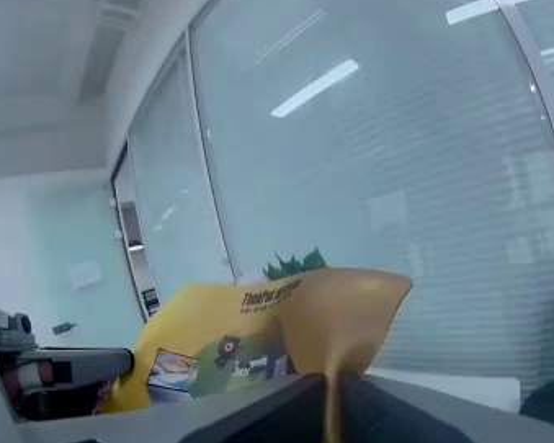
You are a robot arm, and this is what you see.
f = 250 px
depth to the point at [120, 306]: 223.5 cm
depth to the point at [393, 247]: 53.3 cm
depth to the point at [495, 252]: 36.9 cm
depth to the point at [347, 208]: 61.4 cm
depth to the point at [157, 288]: 173.8 cm
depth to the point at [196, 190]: 112.4 cm
